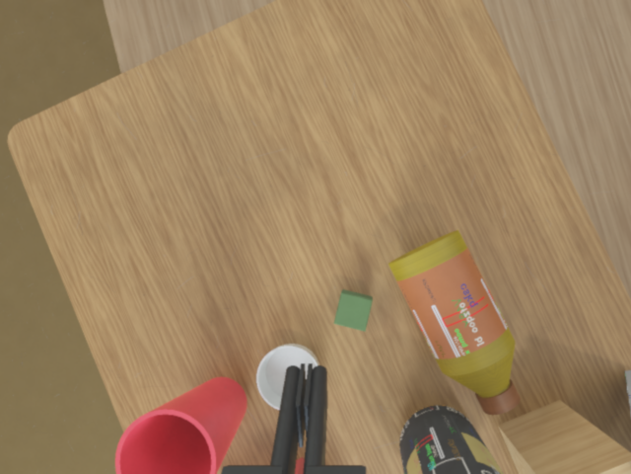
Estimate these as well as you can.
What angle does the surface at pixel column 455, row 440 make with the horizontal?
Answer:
90°
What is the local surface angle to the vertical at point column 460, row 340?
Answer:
72°
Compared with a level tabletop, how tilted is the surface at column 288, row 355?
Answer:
0°
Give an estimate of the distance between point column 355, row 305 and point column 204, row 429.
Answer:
13.6 cm
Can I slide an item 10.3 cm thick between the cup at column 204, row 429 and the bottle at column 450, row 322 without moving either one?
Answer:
yes
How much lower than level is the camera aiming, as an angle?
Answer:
82°
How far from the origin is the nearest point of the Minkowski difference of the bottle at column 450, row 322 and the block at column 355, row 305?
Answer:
2.4 cm
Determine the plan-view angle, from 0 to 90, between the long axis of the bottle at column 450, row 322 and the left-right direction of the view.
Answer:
64°
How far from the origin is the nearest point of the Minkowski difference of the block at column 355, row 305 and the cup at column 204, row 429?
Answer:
9.9 cm
